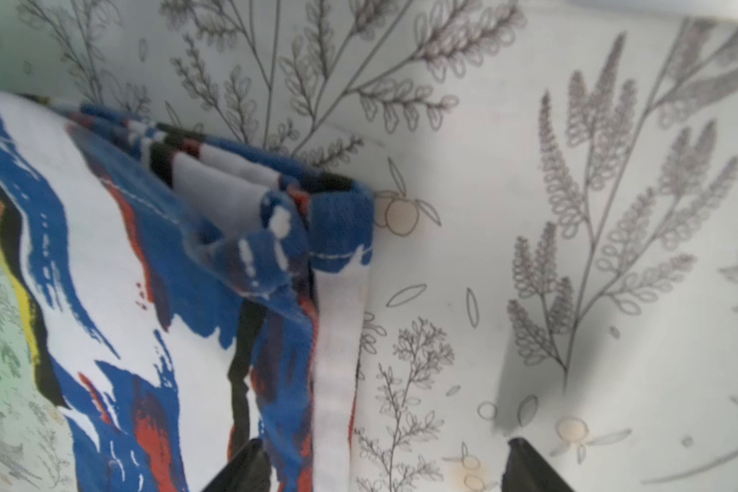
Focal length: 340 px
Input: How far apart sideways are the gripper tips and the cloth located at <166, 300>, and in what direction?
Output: From here, 8 centimetres left.
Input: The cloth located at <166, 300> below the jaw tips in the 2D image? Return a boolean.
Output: False.
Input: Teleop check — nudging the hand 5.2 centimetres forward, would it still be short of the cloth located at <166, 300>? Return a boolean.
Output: false
